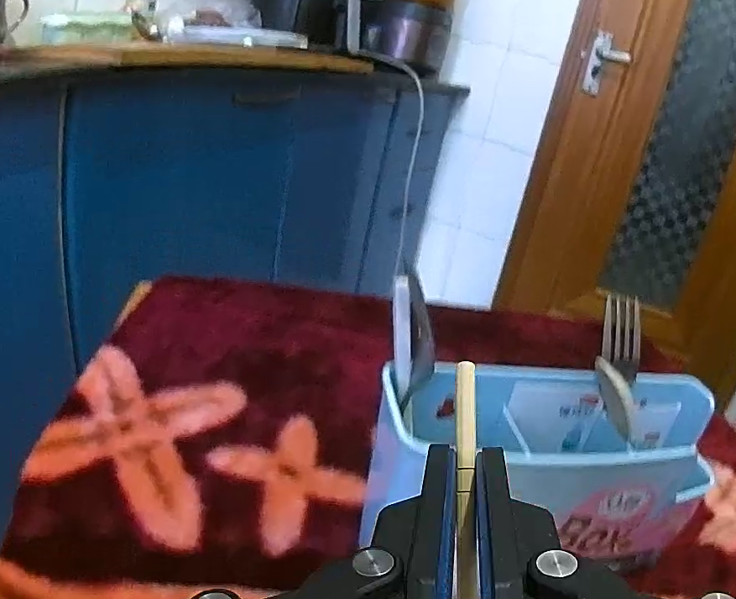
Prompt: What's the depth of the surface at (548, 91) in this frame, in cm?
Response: Maybe 137 centimeters.

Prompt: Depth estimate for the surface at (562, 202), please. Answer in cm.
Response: 137 centimeters from the camera.

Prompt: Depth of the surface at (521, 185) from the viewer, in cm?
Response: 151 centimeters from the camera.

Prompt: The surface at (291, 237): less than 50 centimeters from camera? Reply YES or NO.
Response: NO

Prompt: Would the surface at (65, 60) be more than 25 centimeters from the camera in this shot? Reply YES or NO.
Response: YES

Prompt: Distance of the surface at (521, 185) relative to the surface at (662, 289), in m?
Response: approx 0.53 meters

